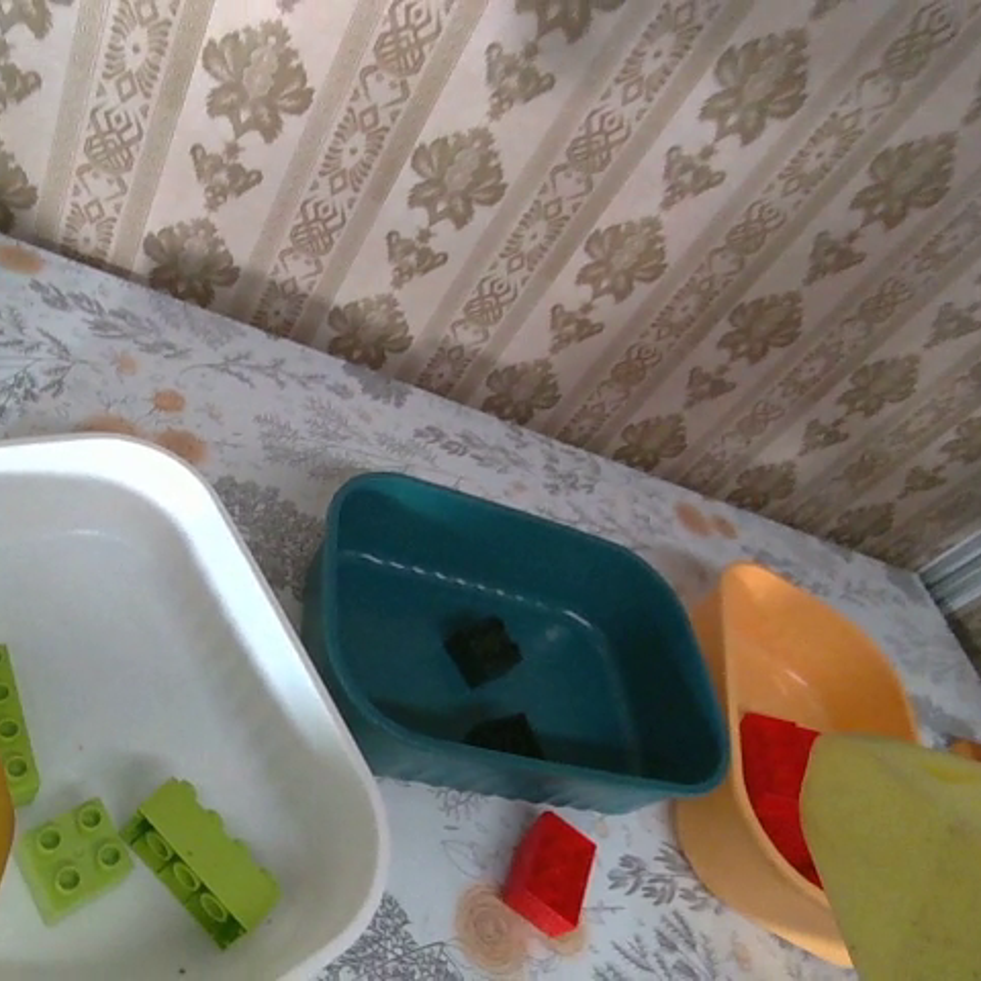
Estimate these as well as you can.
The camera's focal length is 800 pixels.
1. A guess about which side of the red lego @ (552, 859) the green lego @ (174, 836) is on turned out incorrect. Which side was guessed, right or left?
Right.
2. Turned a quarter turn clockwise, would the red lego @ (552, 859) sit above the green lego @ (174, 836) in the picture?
No.
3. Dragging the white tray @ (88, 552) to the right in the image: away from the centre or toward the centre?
Toward the centre.
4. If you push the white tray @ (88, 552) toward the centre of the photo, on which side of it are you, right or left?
Left.
